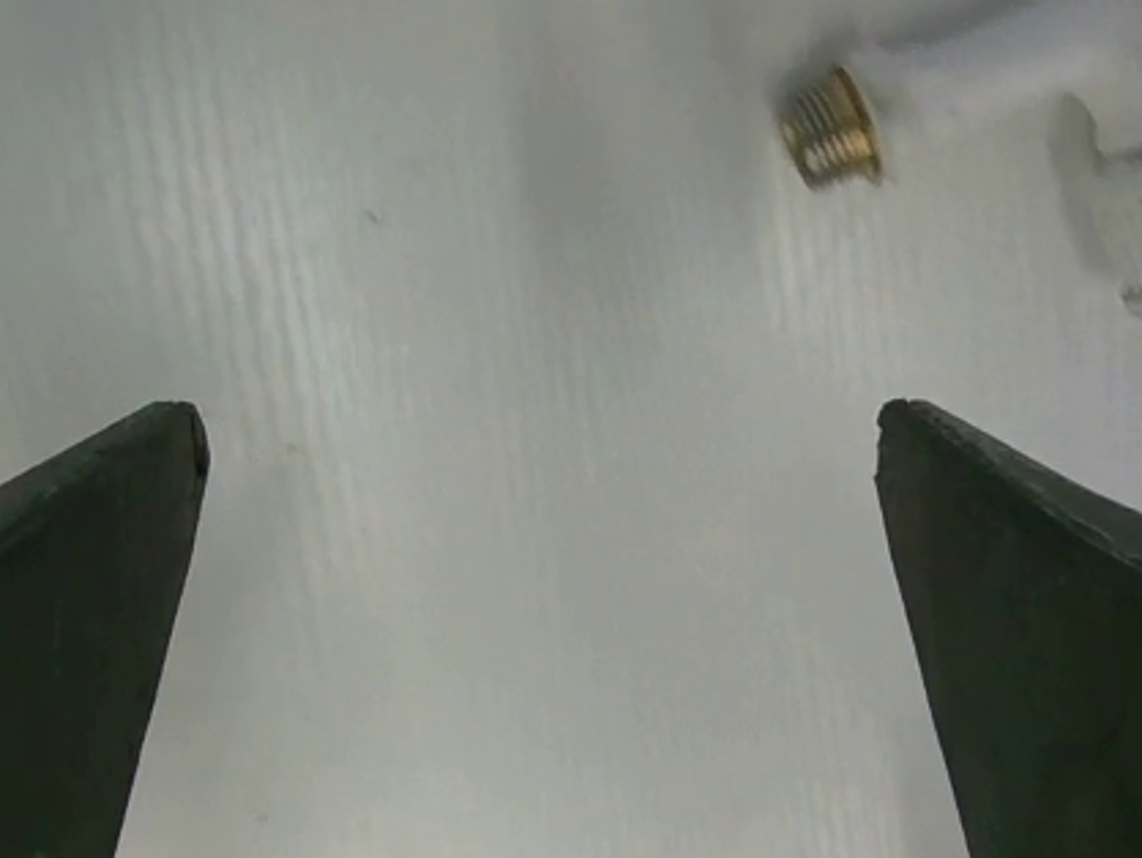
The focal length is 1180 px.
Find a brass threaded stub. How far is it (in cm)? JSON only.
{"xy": [829, 129], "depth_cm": 22.7}
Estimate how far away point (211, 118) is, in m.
0.253
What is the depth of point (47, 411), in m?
0.271
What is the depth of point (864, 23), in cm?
24.4
